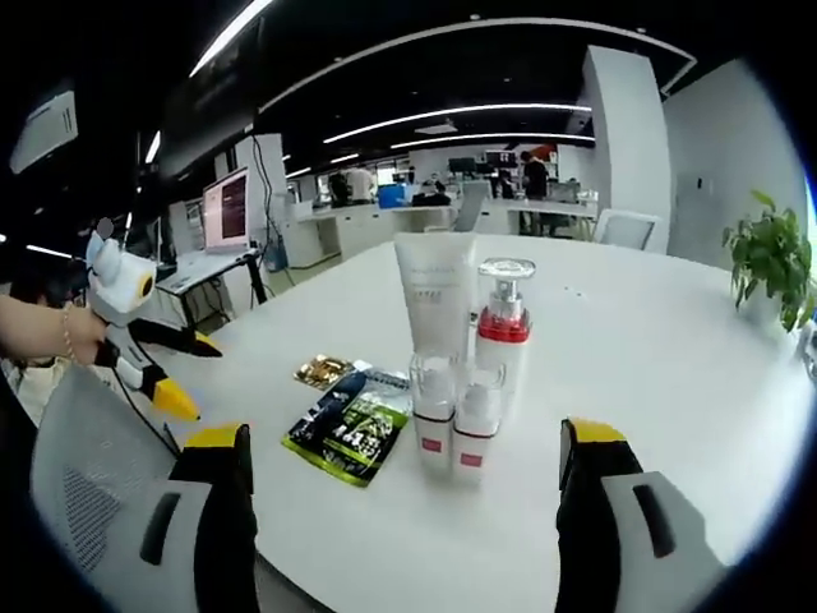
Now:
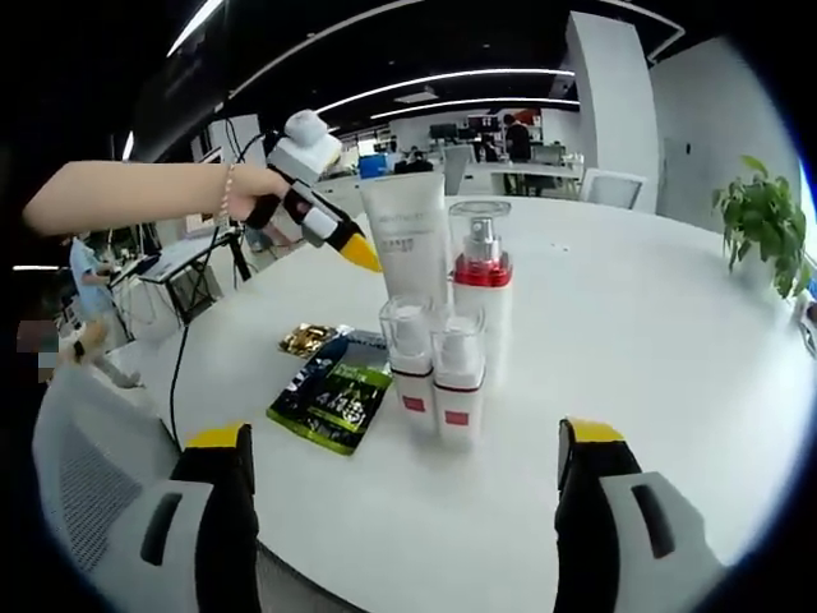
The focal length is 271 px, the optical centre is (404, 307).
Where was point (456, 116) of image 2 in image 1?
[474, 150]
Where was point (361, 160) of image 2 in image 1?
[380, 189]
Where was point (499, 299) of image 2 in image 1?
[519, 353]
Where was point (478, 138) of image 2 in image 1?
[495, 173]
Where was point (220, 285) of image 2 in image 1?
[232, 301]
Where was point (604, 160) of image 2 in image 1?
[617, 198]
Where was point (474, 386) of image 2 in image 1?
[490, 433]
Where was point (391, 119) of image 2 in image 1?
[411, 149]
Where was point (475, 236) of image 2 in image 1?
[500, 295]
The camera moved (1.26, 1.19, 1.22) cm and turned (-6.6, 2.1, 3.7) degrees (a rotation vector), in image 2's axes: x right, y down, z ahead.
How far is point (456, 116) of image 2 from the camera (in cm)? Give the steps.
Match in image 1: (474, 150)
Lens distortion: too large to triangulate
Estimated depth ≈ 455.0 cm
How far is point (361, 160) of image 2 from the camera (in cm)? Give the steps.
Match in image 1: (380, 189)
Lens distortion: too large to triangulate
Estimated depth ≈ 263.6 cm
